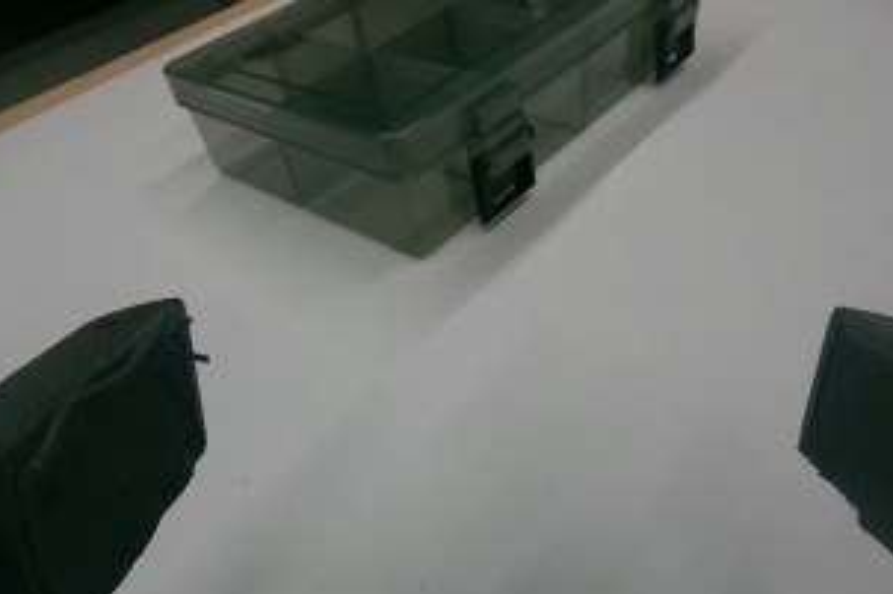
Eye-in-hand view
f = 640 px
(1) What distance is the grey organizer box located at (365, 116) from the camera at? Answer in m.
Solution: Roughly 0.195 metres.
(2) In this picture, how far from the camera is the latch located at (501, 131)? Answer in m.
Solution: Roughly 0.204 metres.
(3) longest dimension the latch located at (501, 131)
Answer in m.
Solution: Roughly 0.039 metres.
